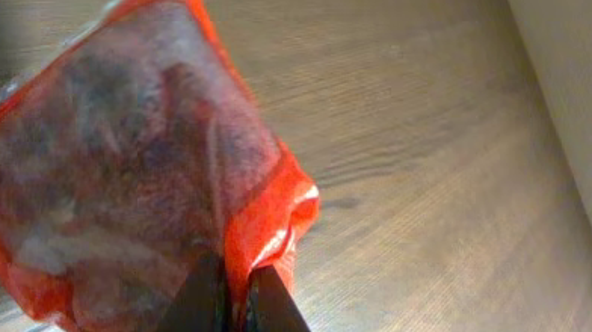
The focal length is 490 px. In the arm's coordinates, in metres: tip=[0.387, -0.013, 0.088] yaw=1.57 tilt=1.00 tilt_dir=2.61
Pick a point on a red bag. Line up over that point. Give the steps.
Red bag: pixel (77, 222)
Going straight down, the gripper lands at: (53, 282)
Error right in the image: about -0.015 m (measured parallel to the ground, though from here the point appears right of the landing spot)
Error up in the image: about 0.014 m
Image right, in the arm's axes = (cos(yaw), sin(yaw)) = (cos(1.57), sin(1.57)) = (0.001, 1.000)
Image up, in the arm's axes = (-sin(yaw), cos(yaw)) = (-1.000, 0.001)
Move = error right * image right + error up * image up = -0.015 * (0.001, 1.000) + 0.014 * (-1.000, 0.001) = (-0.014, -0.015) m
New position = tip + move = (0.387, -0.013) + (-0.014, -0.015) = (0.373, -0.028) m
Distance to move = sqrt((-0.014)^2 + (-0.015)^2) = 0.021 m
Already lined up (within 0.02 m)? 0.021 >= 0.02, so no
